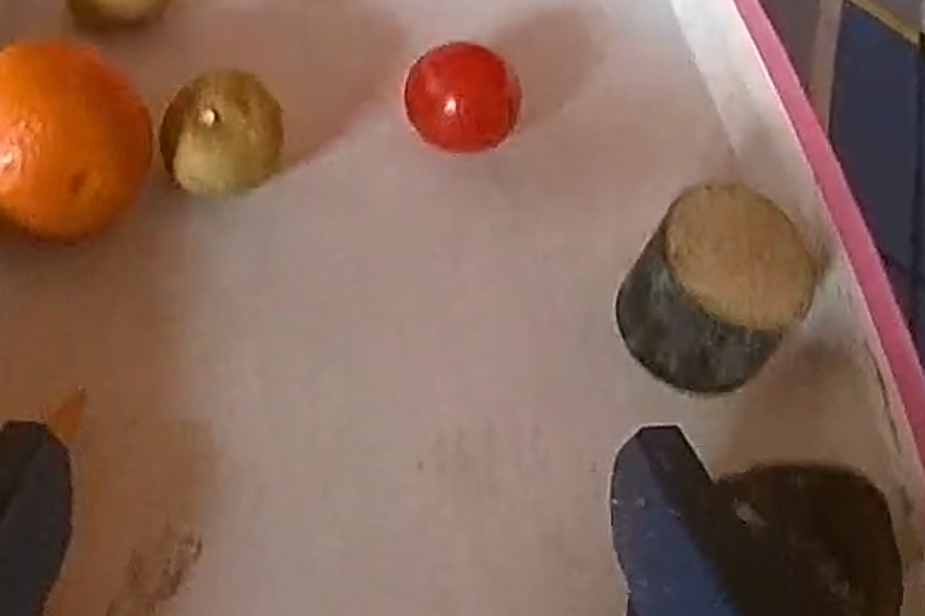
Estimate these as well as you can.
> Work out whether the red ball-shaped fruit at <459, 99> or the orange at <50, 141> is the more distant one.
The red ball-shaped fruit
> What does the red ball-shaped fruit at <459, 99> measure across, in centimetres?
Approximately 2.6 centimetres
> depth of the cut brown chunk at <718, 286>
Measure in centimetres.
Approximately 18.5 centimetres
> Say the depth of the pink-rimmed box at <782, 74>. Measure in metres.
Approximately 0.229 metres
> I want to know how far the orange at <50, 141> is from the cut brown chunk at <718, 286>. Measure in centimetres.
Approximately 12.8 centimetres
